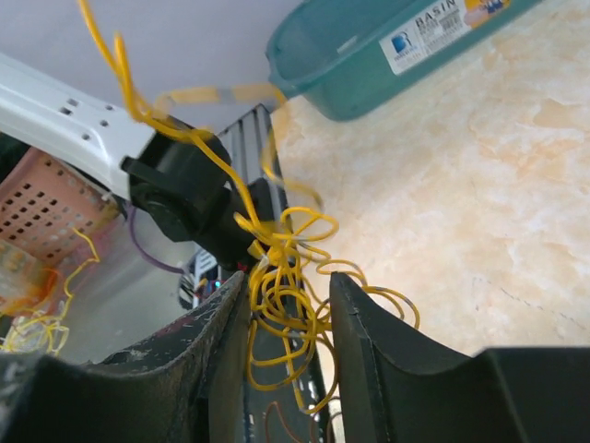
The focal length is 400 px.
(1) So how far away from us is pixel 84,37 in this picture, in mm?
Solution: 566 mm
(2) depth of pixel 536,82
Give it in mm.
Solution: 332 mm
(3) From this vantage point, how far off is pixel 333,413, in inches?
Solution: 10.6 in
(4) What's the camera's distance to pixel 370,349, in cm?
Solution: 7.8 cm
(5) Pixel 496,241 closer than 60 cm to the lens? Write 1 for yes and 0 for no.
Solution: 1
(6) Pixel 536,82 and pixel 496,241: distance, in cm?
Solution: 16.0 cm
